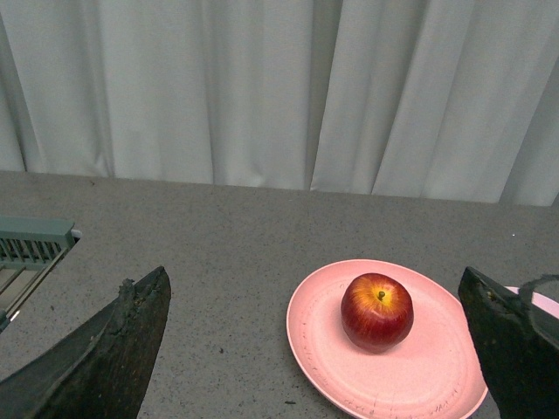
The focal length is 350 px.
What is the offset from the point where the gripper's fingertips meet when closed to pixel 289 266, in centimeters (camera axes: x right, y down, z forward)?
(0.6, 5.9, 42.0)

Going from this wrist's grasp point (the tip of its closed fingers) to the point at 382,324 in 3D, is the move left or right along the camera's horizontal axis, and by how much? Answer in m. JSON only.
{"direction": "right", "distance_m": 0.096}

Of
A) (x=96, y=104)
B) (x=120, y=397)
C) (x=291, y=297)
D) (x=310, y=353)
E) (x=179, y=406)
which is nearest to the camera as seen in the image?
(x=120, y=397)

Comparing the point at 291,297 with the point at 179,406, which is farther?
the point at 291,297

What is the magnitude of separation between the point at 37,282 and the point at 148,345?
1.794 ft

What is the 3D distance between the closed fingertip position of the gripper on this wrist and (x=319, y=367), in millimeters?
315

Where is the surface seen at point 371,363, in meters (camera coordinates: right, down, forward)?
(0.103, 0.165, 0.385)

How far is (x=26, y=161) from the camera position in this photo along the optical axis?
0.73 m

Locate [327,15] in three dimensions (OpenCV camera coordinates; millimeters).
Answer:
(78, -321, 557)

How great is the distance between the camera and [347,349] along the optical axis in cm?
39.8

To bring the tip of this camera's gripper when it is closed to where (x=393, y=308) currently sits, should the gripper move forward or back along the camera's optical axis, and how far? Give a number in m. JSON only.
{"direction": "forward", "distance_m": 0.262}

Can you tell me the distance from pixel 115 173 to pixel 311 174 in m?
0.41

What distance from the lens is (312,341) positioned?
404mm

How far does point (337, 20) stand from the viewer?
0.56 meters

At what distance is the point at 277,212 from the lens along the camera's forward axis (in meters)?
0.65

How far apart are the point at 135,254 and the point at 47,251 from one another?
7.12 inches

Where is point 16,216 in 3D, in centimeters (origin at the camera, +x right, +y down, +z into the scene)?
(-44.8, 0.4, 58.9)

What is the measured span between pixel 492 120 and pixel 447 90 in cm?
11.2

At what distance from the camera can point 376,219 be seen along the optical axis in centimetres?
64.3

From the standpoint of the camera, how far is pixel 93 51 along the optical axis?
23.77 inches

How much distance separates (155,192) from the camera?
68.5 centimetres

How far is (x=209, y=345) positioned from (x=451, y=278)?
364 millimetres

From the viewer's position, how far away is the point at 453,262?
55.4 centimetres

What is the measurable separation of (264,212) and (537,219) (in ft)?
1.77

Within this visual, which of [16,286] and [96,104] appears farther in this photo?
[96,104]

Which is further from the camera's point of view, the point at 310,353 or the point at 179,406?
the point at 310,353

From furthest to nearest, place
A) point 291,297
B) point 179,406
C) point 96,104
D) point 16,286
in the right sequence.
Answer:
point 96,104 > point 16,286 > point 291,297 > point 179,406
